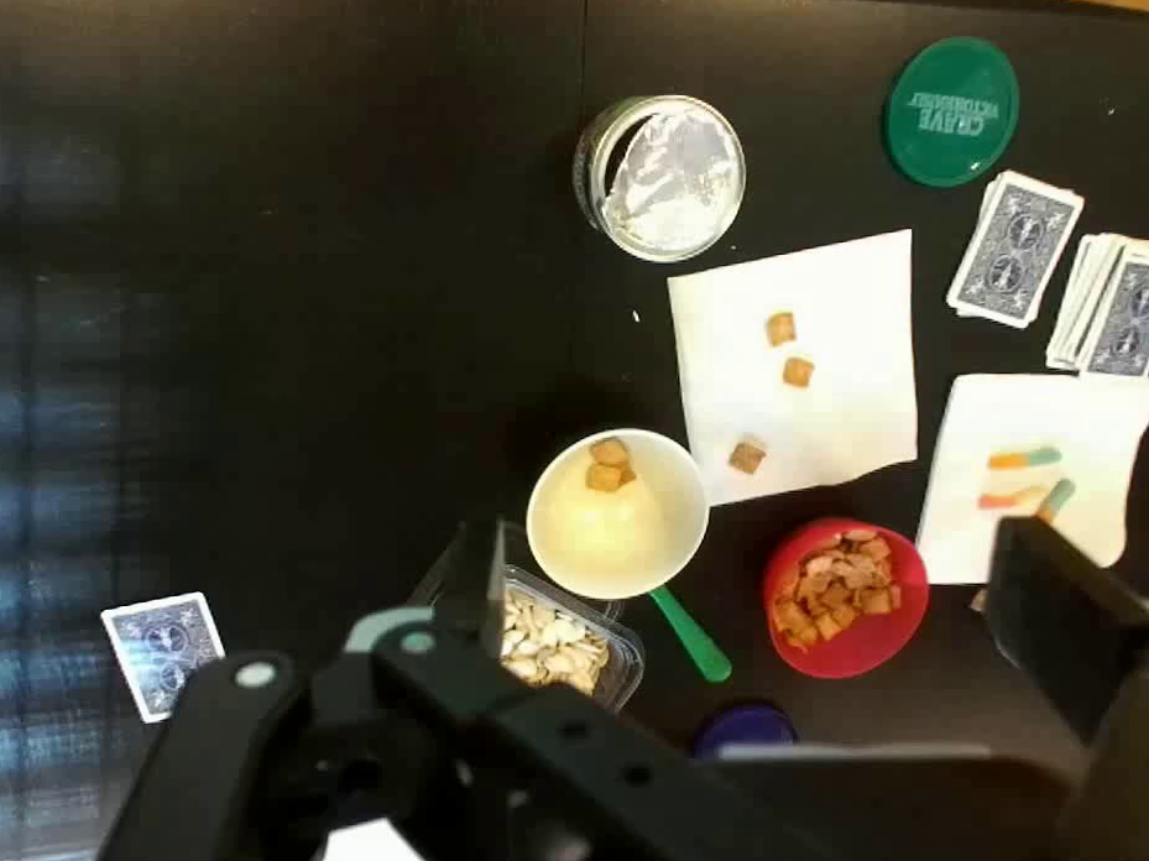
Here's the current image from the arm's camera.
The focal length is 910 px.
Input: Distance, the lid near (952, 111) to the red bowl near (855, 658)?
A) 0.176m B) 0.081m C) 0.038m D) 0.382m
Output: D) 0.382m
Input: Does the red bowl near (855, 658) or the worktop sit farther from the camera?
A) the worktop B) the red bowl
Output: B) the red bowl
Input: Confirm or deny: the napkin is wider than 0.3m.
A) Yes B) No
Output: B) No
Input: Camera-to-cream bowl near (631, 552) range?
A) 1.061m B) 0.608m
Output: B) 0.608m
